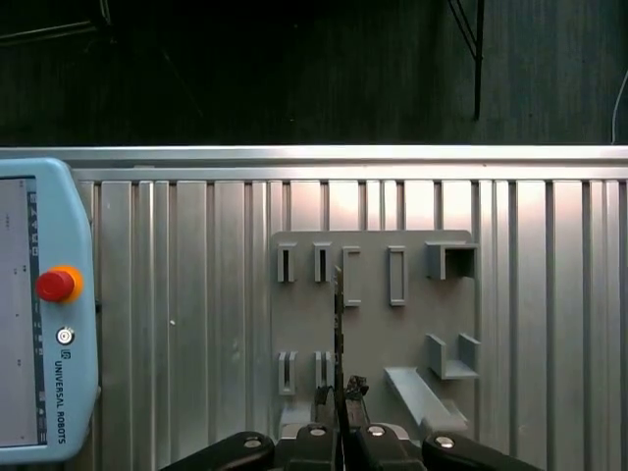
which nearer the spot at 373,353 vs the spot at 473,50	The spot at 373,353
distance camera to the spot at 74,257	366 mm
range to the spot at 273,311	396 mm
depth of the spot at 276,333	396 mm
